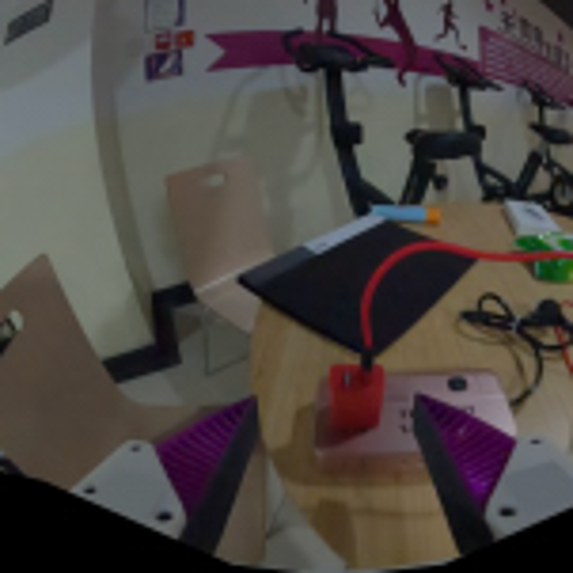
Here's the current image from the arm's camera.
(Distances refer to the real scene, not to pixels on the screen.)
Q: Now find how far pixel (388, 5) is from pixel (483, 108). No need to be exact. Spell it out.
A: one hundred thirty centimetres
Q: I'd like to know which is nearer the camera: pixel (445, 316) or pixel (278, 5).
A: pixel (445, 316)
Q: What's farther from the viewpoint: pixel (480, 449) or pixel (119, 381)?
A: pixel (119, 381)
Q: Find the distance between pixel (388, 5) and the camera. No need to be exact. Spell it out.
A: one hundred fifty centimetres
